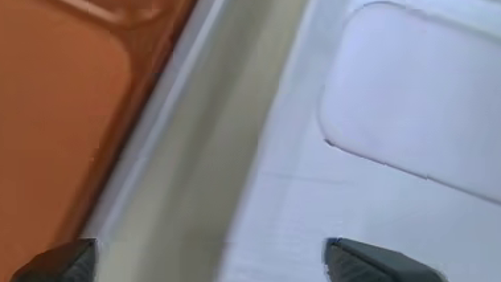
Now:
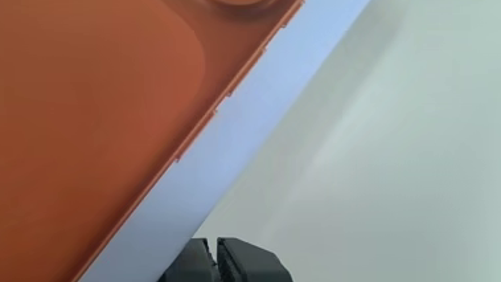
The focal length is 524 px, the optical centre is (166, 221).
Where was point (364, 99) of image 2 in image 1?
out of view
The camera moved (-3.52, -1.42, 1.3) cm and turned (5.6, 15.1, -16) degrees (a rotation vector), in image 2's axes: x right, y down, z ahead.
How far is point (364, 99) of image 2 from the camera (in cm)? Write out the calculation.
Same point in image 1: out of view, so can't triangulate
Depth by eye ≈ 14.6 cm
